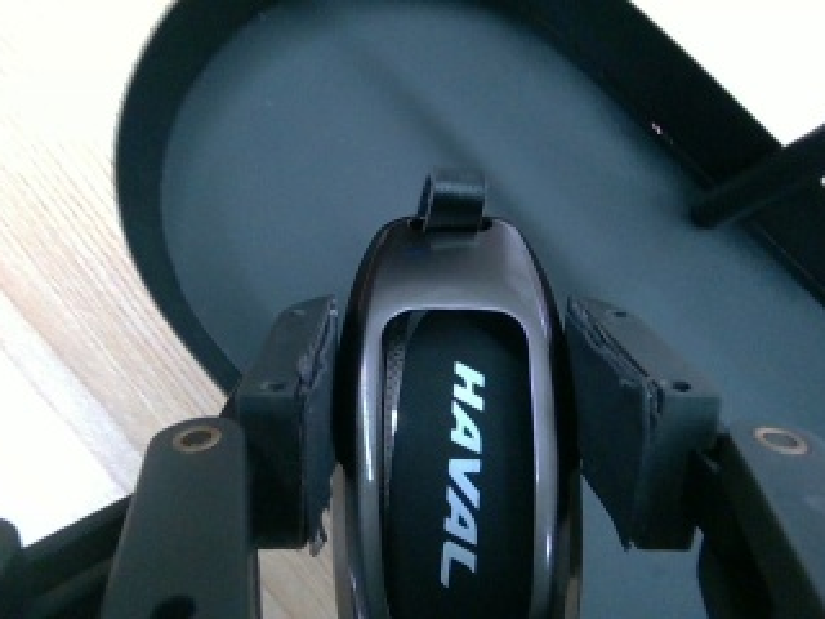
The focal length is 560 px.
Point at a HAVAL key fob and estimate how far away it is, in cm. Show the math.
Pixel: (455, 483)
Edge pixels: (336, 395), (563, 395)
Size in pixels = 563 - 336 = 227 px
True size ~ 3.6 cm
Distance from the camera = focal length * true size / size in pixels = 560 * 3.6 / 227 = 8.9 cm
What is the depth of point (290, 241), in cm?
17.5
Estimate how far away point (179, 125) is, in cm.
17.8
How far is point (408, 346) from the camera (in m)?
0.090
